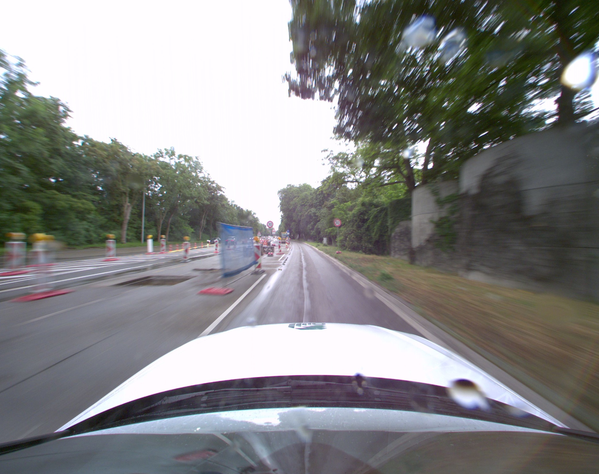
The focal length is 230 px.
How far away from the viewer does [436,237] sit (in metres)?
11.0

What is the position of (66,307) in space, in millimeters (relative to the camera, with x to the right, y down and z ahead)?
(-5158, 1548, 5144)

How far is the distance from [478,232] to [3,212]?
1306 inches

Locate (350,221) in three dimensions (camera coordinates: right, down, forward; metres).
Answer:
(5.43, -1.62, 24.17)

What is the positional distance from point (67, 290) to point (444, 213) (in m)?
14.3

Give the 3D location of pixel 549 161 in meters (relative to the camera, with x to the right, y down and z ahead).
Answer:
(6.41, -1.91, 5.73)

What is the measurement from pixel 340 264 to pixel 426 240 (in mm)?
4571

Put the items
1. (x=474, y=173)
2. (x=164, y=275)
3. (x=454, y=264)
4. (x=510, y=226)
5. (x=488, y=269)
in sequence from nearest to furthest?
1. (x=510, y=226)
2. (x=488, y=269)
3. (x=474, y=173)
4. (x=164, y=275)
5. (x=454, y=264)

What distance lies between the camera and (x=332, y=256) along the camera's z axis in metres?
16.5

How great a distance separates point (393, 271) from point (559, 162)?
5.17 meters

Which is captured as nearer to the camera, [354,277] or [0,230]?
[354,277]

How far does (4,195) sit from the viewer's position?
20094mm

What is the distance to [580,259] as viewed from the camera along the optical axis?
5.32 metres

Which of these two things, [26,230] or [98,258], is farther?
[26,230]

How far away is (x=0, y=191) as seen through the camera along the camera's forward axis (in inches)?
795

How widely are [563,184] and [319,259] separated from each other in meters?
11.8

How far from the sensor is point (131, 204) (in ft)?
106

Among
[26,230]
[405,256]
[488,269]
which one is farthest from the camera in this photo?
[26,230]

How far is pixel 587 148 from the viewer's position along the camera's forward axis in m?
5.28

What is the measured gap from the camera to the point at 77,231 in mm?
24540

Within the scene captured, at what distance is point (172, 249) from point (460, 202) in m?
21.7

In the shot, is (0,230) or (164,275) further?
(0,230)

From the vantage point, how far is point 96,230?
94.6ft
